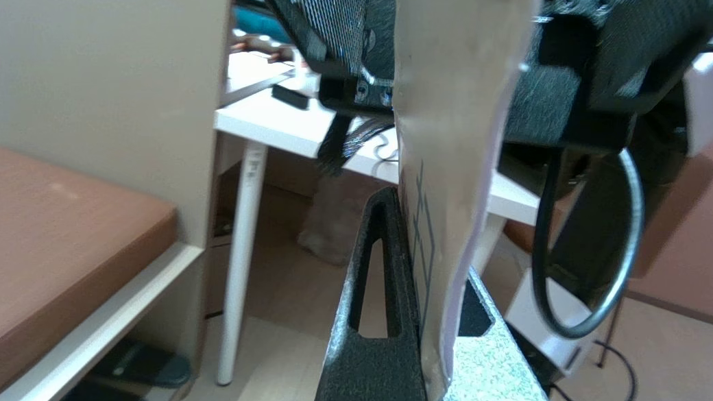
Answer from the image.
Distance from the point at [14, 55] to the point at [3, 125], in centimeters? About 15.9 centimeters
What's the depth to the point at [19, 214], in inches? About 28.6 inches
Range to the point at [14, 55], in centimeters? About 83.0 centimeters
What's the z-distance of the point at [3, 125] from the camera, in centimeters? About 90.2 centimeters
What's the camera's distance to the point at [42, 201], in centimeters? About 77.8 centimeters
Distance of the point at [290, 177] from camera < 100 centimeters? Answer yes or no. No
